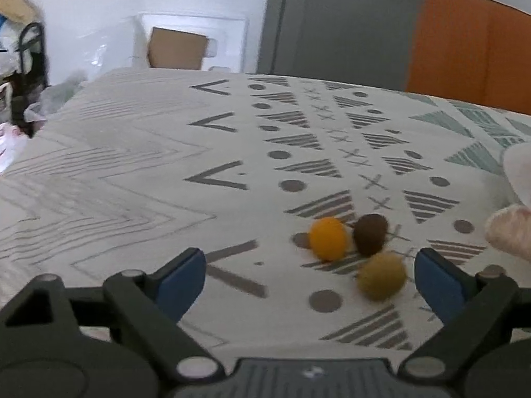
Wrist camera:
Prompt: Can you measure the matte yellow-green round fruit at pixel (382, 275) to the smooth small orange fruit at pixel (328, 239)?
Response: Approx. 0.039 m.

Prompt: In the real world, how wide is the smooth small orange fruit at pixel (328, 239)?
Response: Approx. 0.026 m.

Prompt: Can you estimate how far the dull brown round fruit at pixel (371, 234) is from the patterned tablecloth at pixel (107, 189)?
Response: Approx. 0.177 m.

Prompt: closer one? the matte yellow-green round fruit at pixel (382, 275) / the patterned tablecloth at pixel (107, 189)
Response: The matte yellow-green round fruit.

